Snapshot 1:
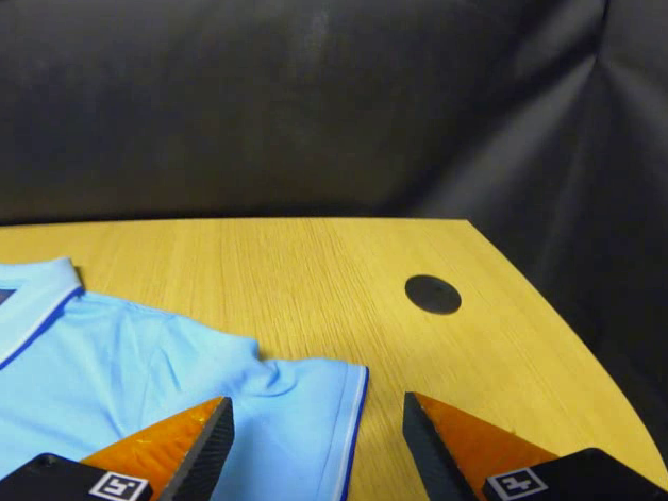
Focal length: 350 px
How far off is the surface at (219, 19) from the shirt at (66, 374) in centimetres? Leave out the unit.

33.0

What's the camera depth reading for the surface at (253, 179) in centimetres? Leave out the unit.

33.6

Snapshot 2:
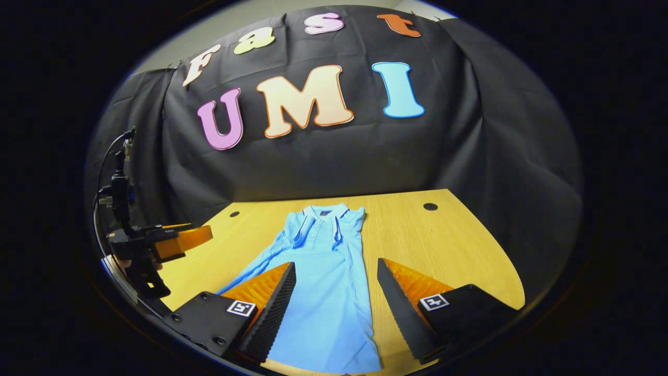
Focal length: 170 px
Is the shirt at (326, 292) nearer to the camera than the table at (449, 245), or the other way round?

shirt

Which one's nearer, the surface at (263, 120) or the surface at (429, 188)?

surface at (263, 120)

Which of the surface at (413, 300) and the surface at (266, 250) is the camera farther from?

surface at (266, 250)

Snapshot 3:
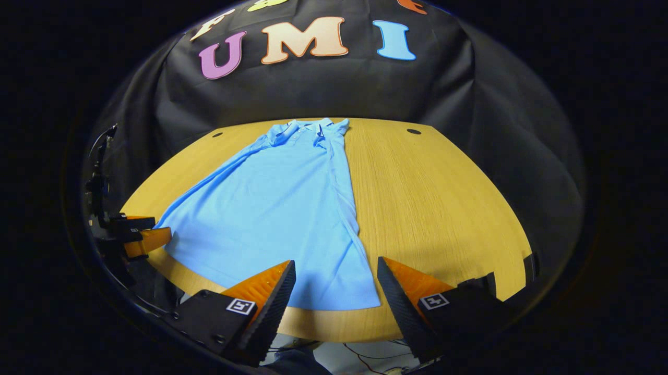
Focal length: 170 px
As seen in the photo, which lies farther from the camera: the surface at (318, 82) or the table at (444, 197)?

surface at (318, 82)

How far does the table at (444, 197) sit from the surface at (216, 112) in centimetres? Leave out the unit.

98.5

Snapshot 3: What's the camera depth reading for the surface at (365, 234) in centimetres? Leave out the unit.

20.8

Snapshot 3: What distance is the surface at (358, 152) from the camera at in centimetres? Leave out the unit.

38.9

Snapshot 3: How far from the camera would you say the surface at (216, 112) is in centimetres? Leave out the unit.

58.7

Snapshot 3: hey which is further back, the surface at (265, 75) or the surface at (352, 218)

surface at (265, 75)

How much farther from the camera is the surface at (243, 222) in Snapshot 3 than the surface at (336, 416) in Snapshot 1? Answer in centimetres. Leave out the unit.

4.9

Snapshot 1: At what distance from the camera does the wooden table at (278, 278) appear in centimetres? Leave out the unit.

27.8

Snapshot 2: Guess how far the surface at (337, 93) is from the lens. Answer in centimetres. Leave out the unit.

53.2

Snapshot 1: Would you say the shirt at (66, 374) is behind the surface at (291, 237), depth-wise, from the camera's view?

no

